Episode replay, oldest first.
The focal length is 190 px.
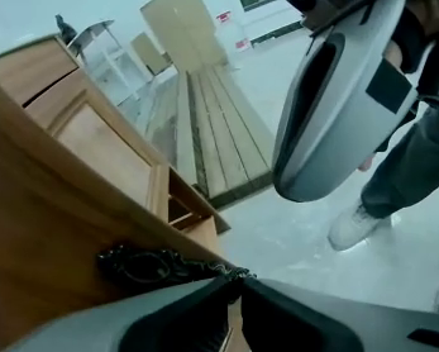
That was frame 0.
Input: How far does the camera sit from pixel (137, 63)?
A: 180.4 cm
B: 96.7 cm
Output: A
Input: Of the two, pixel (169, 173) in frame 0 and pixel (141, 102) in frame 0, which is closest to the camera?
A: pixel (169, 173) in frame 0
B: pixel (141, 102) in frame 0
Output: A
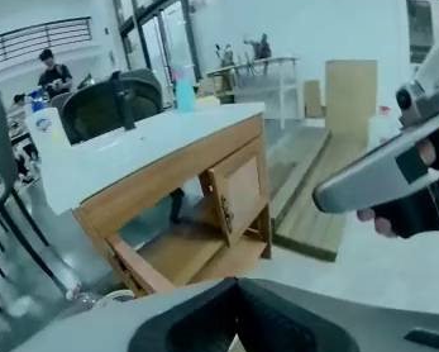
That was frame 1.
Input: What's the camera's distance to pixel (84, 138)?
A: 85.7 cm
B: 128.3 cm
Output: A
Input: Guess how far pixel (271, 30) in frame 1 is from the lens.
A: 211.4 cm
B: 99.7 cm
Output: A
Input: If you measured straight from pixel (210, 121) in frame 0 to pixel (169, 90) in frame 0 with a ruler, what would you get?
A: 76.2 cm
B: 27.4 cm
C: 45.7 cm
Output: A
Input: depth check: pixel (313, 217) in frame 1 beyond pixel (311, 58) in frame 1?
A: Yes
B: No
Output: B
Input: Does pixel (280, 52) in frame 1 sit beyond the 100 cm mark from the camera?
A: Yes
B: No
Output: A
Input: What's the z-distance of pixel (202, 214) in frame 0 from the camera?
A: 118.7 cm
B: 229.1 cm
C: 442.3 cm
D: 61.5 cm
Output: D
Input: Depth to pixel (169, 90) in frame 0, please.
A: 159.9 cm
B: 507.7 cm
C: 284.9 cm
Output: A
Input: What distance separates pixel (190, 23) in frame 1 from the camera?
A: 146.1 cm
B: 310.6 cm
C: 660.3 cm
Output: B
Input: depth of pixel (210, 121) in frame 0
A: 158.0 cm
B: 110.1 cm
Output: B
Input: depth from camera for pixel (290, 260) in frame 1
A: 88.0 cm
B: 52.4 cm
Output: A
